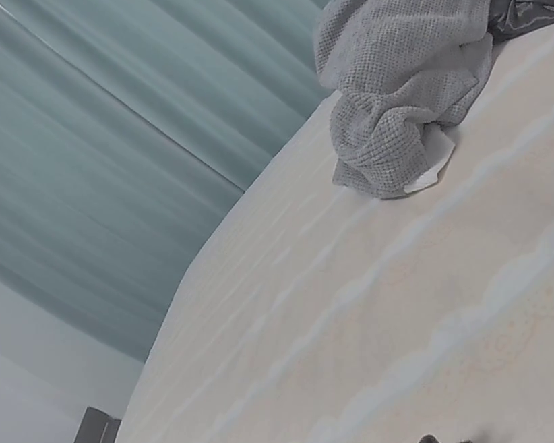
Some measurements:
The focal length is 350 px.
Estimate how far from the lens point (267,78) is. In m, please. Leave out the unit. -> 1.446
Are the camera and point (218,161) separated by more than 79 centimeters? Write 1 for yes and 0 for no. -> 1
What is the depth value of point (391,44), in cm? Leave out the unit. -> 22.6
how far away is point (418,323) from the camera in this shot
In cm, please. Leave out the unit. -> 13.5
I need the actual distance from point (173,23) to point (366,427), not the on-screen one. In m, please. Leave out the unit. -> 1.638
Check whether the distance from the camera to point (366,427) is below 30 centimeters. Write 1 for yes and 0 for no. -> 1
